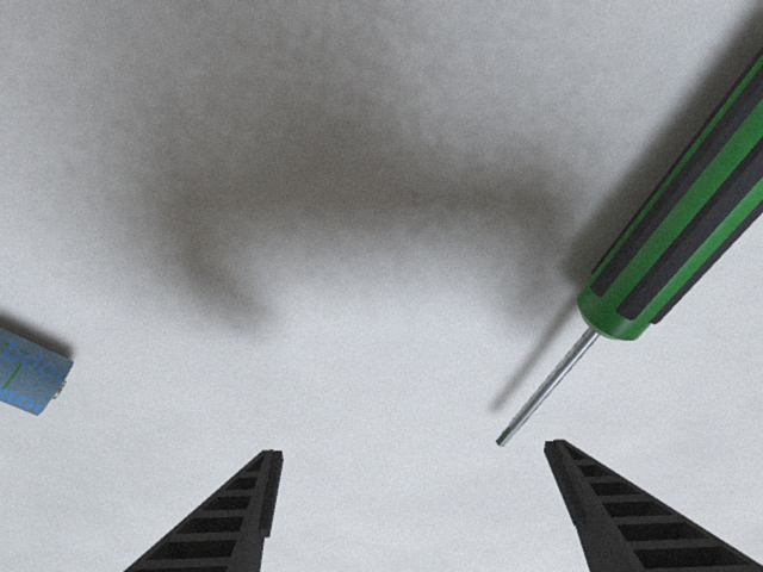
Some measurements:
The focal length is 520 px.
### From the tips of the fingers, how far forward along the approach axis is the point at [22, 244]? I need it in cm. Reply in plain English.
The fingertips would come level with the point at [22, 244] after a forward move of 2.5 centimeters.

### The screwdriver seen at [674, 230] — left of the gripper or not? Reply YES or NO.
NO

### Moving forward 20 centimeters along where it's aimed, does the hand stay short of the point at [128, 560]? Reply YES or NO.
NO

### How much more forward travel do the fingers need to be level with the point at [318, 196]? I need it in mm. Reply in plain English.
Projected onto the approach axis, the distance from the fingertips to the point at [318, 196] comes to 20 millimeters.

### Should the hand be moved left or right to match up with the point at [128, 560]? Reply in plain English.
To bring the tool in line with the point at [128, 560], nudge it left.

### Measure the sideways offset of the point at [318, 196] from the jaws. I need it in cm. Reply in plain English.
The side-to-side move that centers the gripper on the point at [318, 196] is 2.4 centimeters to the left.

